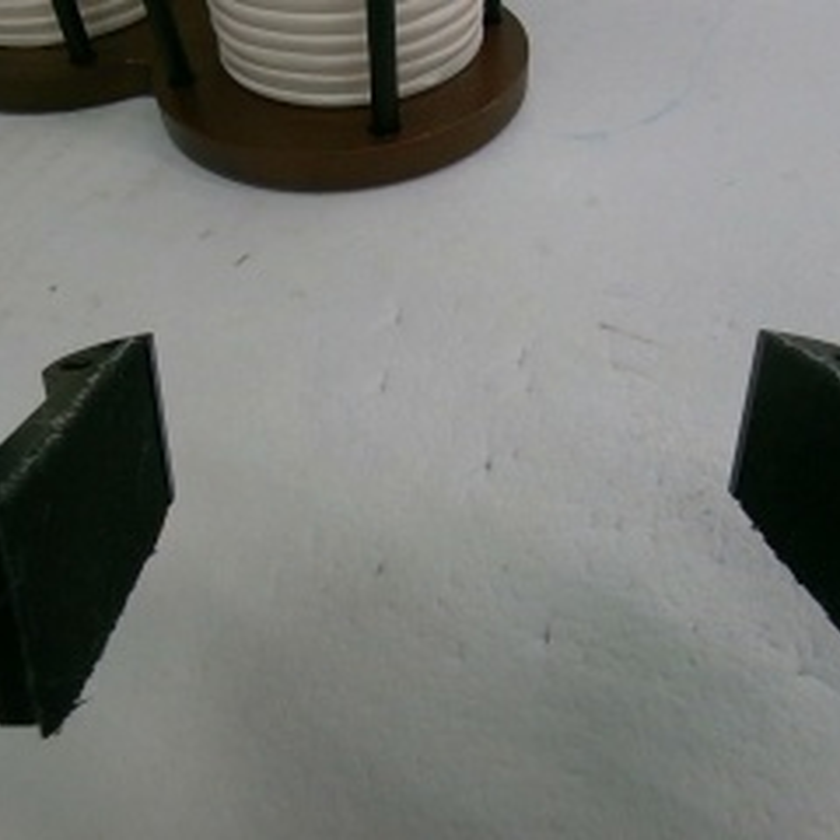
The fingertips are 2.2 centimeters off the table.
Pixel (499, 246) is 0.0 centimeters above the table.
